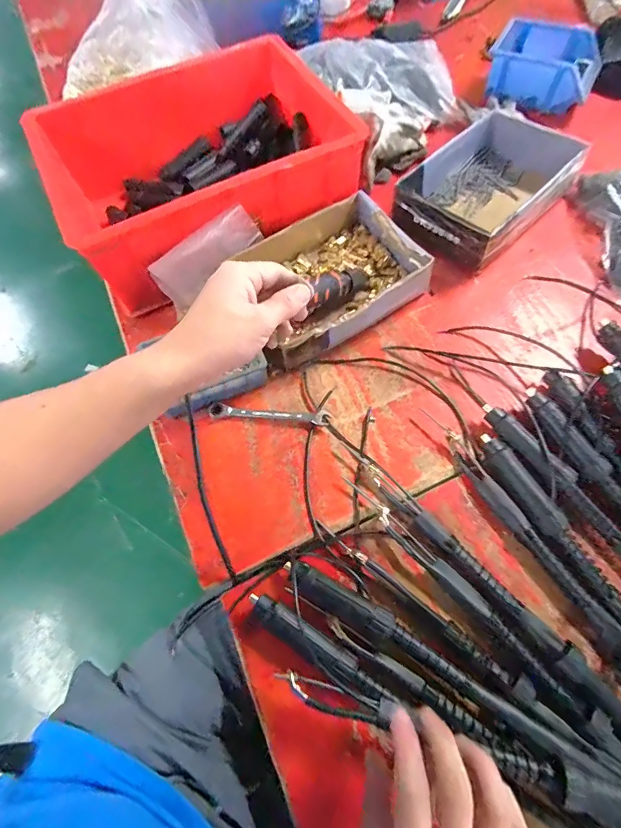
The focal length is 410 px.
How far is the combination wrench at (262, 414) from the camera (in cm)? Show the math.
Edge pixels: (209, 410), (329, 419)
Actual size across the line of sight: about 15.2 cm
Size in the image = sqrt((329 - 209)^2 + (419 - 410)^2) = 120 px
Distance from the camera = focal length * actual size / size in the image = 410 * 15.2 / 120 = 51.9 cm
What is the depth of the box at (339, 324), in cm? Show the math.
Edge pixels: (265, 354), (433, 264)
Actual size across the line of sight: about 26.5 cm
Size in the image = sqrt((433 - 265)^2 + (354 - 264)^2) = 191 px
Distance from the camera = focal length * actual size / size in the image = 410 * 26.5 / 191 = 56.9 cm
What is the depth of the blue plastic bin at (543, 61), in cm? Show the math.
Edge pixels: (490, 66), (601, 66)
Actual size across the line of sight: about 20.3 cm
Size in the image = 601 - 490 = 111 px
Distance from the camera = focal length * actual size / size in the image = 410 * 20.3 / 111 = 75.0 cm
